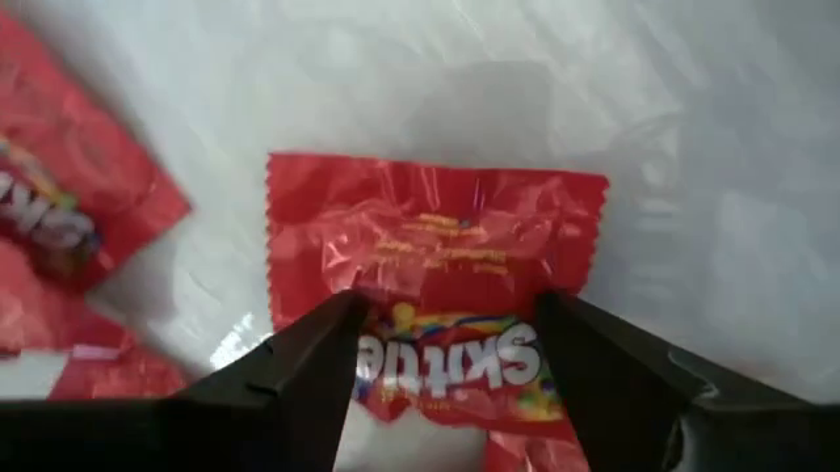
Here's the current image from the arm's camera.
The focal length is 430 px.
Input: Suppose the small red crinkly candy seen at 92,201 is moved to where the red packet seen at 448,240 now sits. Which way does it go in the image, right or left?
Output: right
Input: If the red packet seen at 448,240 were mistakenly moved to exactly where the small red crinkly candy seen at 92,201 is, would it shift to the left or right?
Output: left
